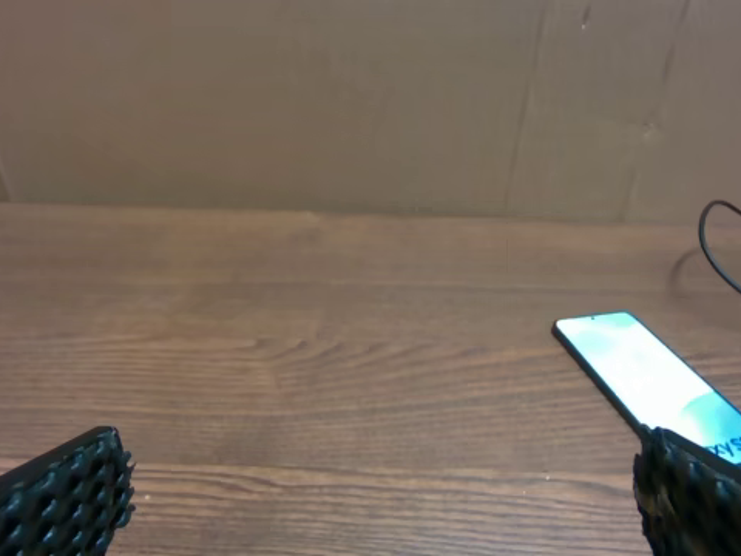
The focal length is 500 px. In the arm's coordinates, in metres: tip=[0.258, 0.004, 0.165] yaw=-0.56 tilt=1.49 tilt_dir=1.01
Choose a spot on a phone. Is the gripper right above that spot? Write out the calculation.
Phone: at (655, 388)
Spot straight below the gripper: below the image
Gap right in the image ≈ 0.211 m
Gap up in the image ≈ 0.202 m
Image right, in the arm's axes = (cos(yaw), sin(yaw)) = (cos(-0.56), sin(-0.56)) = (0.847, -0.531)
Image up, in the arm's axes = (-sin(yaw), cos(yaw)) = (0.531, 0.847)
Move = gap right × image right + gap up × image up = 0.211 × (0.847, -0.531) + 0.202 × (0.531, 0.847) = (0.286, 0.059) m
Target = tip + move = (0.258, 0.004) + (0.286, 0.059) = (0.544, 0.063) m
Distance to move = √(0.286² + 0.059²) = 0.292 m
Lined up (within 0.02 m)? 0.292 ≥ 0.02, so no
